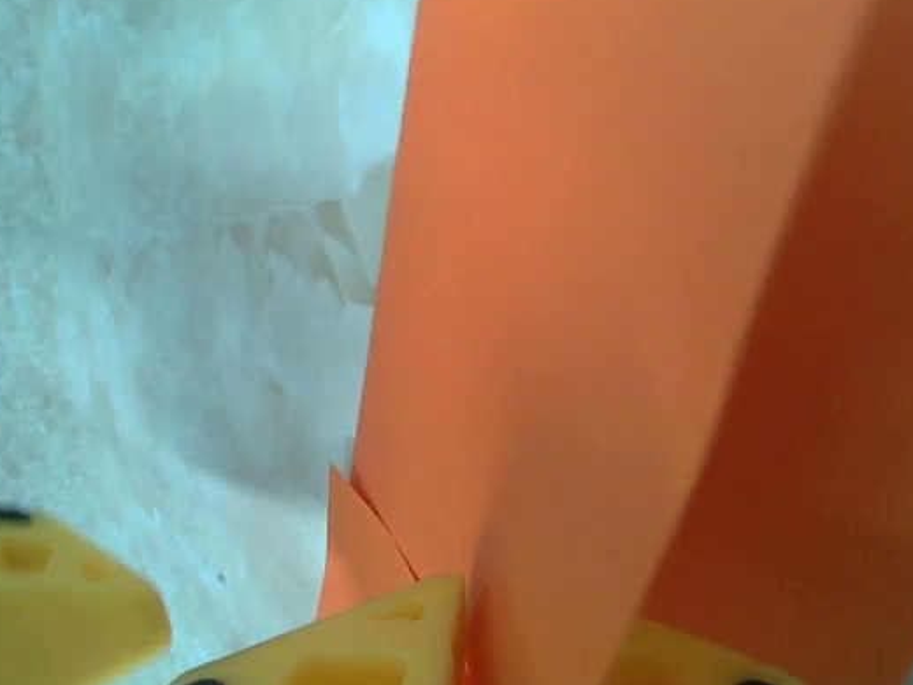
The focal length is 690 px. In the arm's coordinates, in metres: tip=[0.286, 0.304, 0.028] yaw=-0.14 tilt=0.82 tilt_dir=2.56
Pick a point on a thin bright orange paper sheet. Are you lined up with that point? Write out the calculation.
Thin bright orange paper sheet: at (622, 181)
Where the gripper would land, going straight down: (566, 564)
Error right in the picture ≈ 0.011 m
Error up in the picture ≈ 0.056 m
Picture right, in the arm's axes = (cos(yaw), sin(yaw)) = (cos(-0.14), sin(-0.14)) = (0.990, -0.140)
Picture up, in the arm's axes = (-sin(yaw), cos(yaw)) = (0.140, 0.990)
Move = error right × picture right + error up × picture up = 0.011 × (0.990, -0.140) + 0.056 × (0.140, 0.990) = (0.019, 0.054) m
Target = tip + move = (0.286, 0.304) + (0.019, 0.054) = (0.305, 0.358) m
Distance to move = √(0.019² + 0.054²) = 0.057 m
Lined up (within 0.02 m)? 0.057 ≥ 0.02, so no
